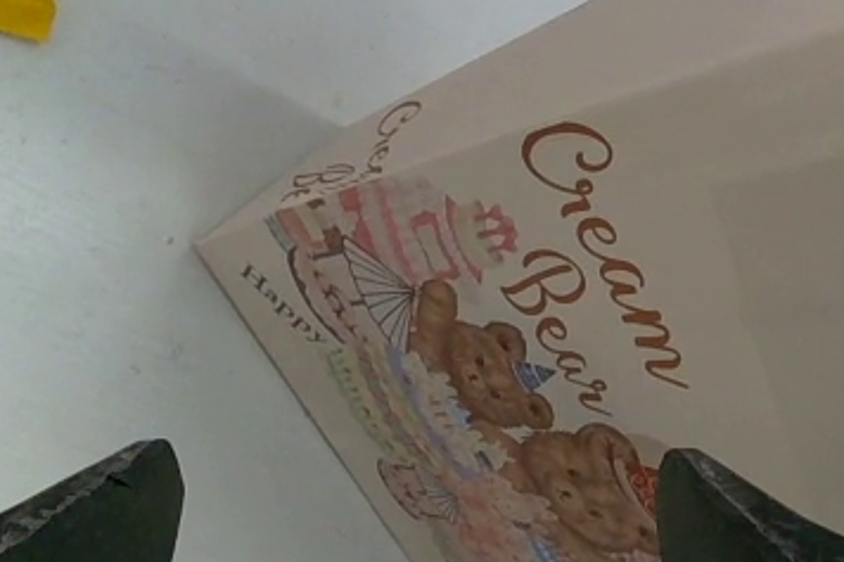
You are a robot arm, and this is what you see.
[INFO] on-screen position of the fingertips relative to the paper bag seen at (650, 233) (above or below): below
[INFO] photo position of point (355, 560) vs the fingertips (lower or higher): lower
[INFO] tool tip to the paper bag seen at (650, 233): 12.2cm
